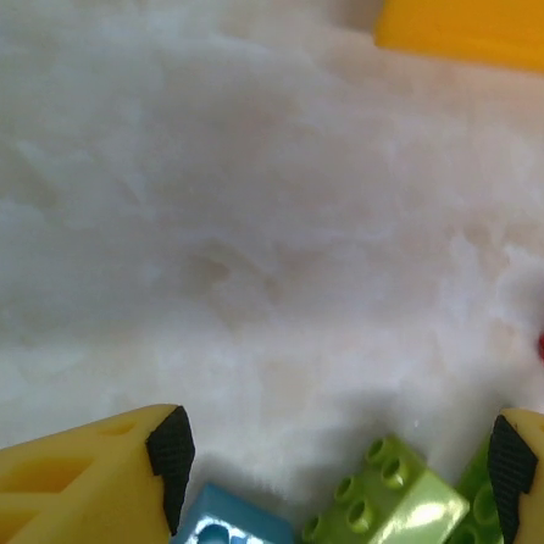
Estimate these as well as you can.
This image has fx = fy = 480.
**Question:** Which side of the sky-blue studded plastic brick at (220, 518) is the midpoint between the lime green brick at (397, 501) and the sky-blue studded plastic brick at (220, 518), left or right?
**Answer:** right

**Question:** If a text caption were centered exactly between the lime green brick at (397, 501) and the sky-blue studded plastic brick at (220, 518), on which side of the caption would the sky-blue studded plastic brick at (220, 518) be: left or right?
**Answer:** left

